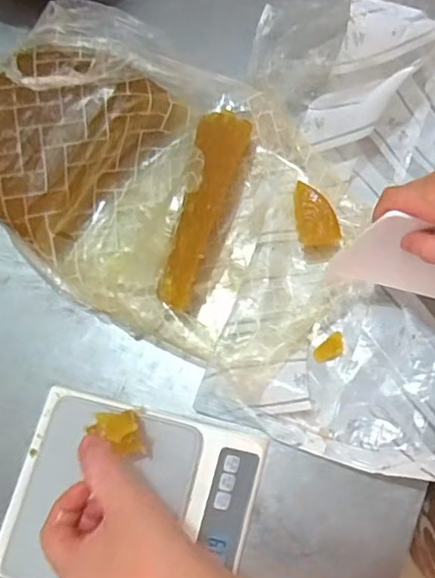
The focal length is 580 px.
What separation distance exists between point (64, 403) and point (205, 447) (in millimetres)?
121

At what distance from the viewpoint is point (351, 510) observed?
1.631 feet

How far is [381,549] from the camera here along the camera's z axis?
0.491 meters

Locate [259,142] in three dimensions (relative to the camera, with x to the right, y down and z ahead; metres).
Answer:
(0.042, -0.144, 0.565)

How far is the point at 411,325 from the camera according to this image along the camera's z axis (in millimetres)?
519

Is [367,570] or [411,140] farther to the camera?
[411,140]

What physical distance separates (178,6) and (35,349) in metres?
0.387

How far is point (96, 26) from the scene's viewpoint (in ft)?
1.736

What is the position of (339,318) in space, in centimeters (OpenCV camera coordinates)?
(11.2, 2.6, 52.7)

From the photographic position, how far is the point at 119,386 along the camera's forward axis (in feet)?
1.761

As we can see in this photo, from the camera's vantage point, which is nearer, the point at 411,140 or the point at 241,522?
the point at 241,522

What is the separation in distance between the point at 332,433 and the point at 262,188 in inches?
9.31

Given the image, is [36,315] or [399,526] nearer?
[399,526]

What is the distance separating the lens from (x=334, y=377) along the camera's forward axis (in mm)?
515

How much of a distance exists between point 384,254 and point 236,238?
0.151m

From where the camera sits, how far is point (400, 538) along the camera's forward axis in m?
0.489

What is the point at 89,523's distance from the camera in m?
0.426

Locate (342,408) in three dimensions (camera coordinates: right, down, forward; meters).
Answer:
(0.109, 0.103, 0.506)

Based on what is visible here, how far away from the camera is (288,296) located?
52.8cm

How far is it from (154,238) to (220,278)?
72mm

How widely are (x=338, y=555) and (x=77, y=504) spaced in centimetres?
22.2
